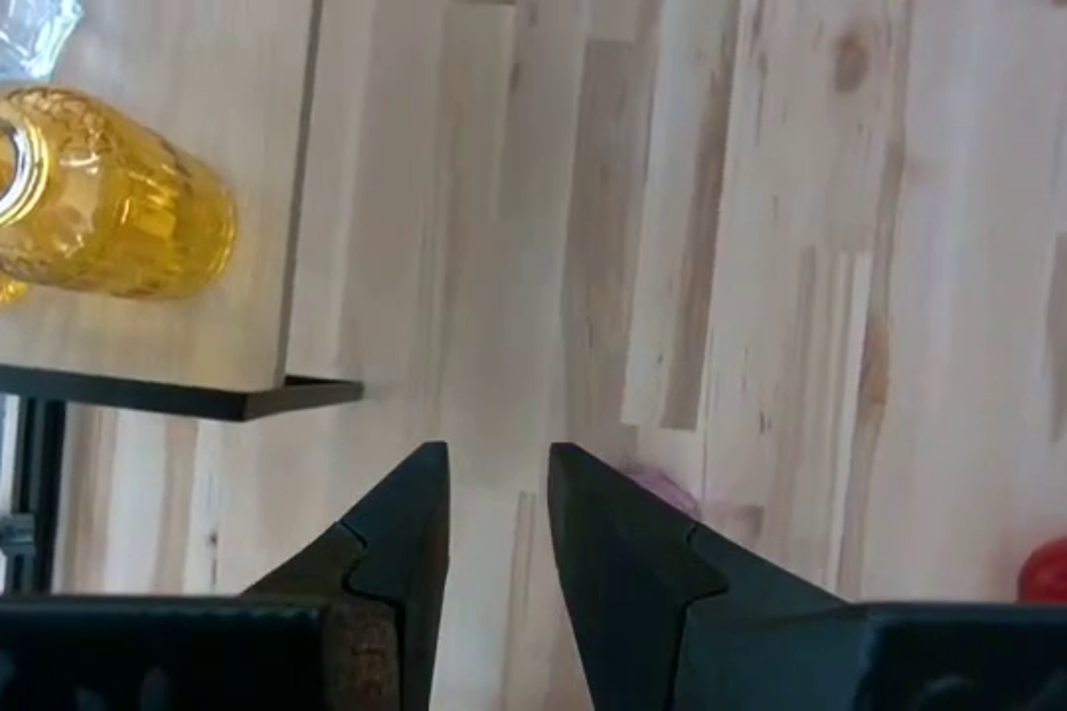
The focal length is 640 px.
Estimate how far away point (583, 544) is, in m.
0.09
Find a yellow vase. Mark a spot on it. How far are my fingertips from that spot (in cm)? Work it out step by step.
Where the fingertips would meet: pixel (507, 472), depth ≈ 11.0 cm
Yellow vase: pixel (95, 210), depth ≈ 18.7 cm
Forward = object depth - fingertip depth = 18.7 - 11.0 = 7.7 cm
Right of the fingertips ≈ -11.4 cm
Down from the fingertips ≈ -6.3 cm
Total distance = sqrt(forward^2 + right^2 + down^2) = sqrt(7.7^2 + (-11.4)^2 + (-6.3)^2) = 15.1 cm
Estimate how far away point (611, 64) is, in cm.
38.5
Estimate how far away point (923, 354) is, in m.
0.36
